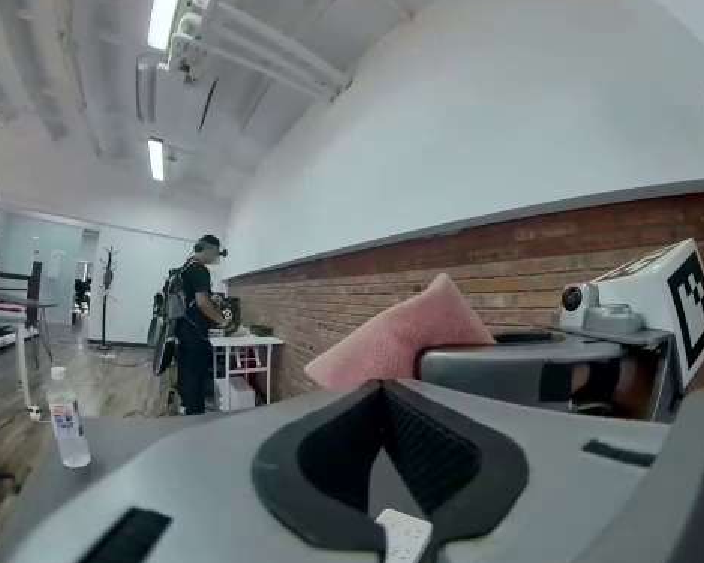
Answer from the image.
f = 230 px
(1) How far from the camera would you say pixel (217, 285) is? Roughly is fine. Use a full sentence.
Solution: The camera is separated from pixel (217, 285) by 171 inches.
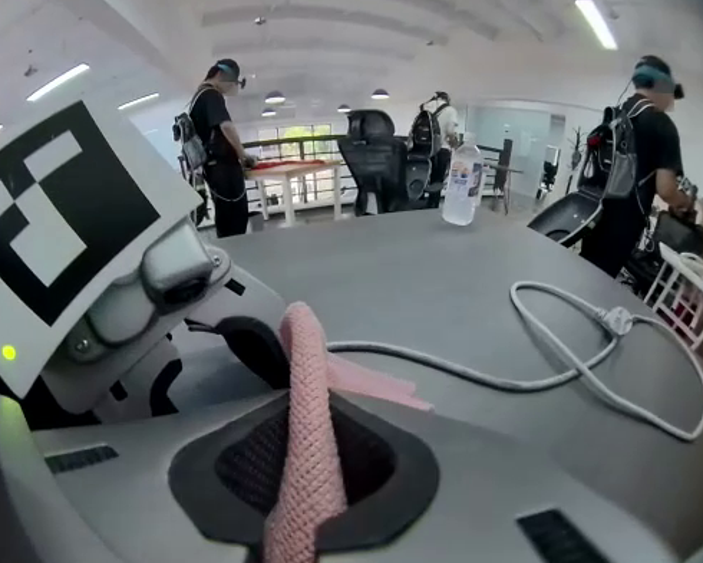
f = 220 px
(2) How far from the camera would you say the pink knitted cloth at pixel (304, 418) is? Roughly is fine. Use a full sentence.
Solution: The camera is separated from the pink knitted cloth at pixel (304, 418) by 3 inches.
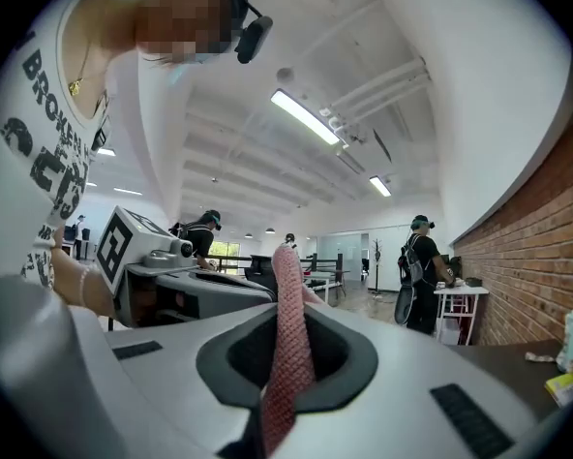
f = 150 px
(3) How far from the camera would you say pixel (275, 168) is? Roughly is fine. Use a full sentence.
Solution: The camera is separated from pixel (275, 168) by 167 inches.
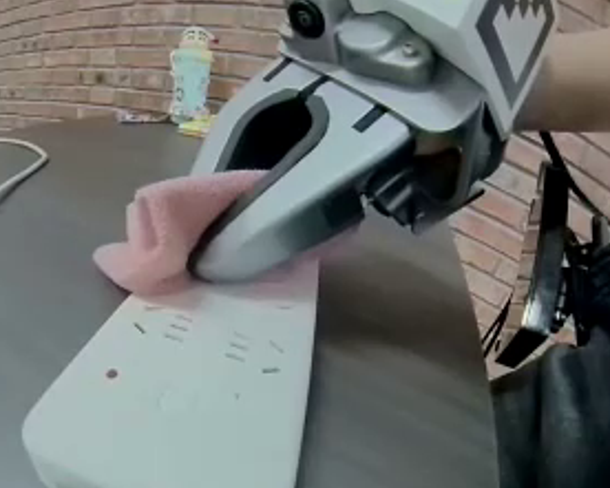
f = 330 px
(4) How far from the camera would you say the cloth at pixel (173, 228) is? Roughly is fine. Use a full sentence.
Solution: The camera is separated from the cloth at pixel (173, 228) by 5 inches.
